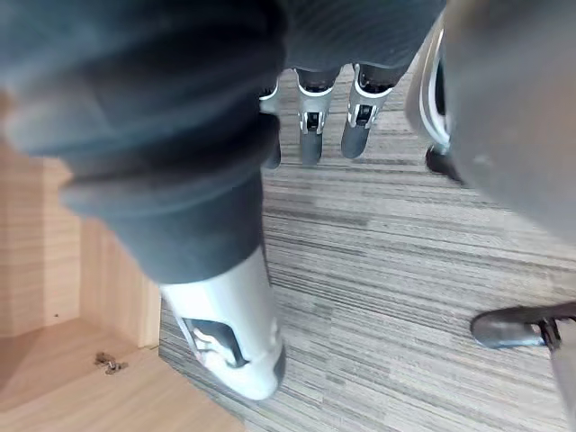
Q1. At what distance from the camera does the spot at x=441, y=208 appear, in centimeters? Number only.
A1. 52.4

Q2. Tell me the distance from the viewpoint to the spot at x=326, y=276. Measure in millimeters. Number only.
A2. 639

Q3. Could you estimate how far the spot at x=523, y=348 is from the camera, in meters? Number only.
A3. 0.476

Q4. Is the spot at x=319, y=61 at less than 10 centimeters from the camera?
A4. yep

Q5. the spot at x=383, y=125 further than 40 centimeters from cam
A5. yep

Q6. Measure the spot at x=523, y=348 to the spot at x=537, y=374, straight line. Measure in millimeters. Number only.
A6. 50

